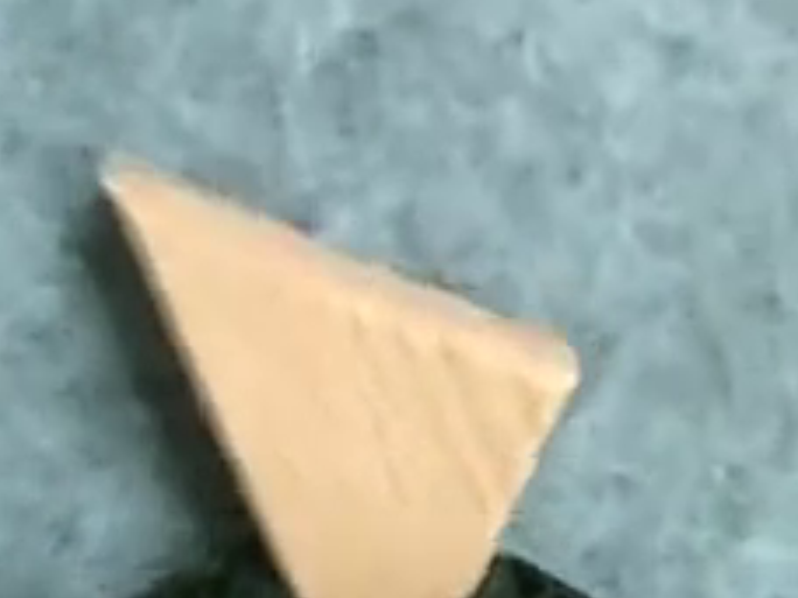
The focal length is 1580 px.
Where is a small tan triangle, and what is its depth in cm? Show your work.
Location: (383, 414)
Edge pixels: (233, 462), (520, 326)
Size in the image = √((520 - 233)² + (462 - 326)²) = 318 px
Actual size ≈ 2.2 cm
Distance = focal length × actual size / size in the image = 1580 × 2.2 / 318 = 10.9 cm
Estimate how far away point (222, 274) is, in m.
0.104
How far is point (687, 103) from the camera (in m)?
0.112
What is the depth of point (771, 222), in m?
0.113
